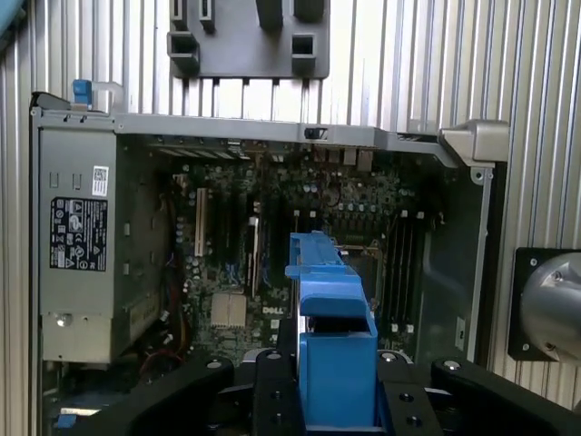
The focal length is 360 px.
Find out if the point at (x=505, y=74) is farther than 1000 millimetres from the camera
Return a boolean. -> false
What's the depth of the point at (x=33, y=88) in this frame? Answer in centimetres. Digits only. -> 46.3
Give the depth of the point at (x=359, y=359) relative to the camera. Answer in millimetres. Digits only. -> 97
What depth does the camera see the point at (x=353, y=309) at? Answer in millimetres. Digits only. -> 103
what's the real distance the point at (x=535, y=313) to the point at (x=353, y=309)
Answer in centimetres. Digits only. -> 48.7
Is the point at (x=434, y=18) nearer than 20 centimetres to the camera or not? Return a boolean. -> false
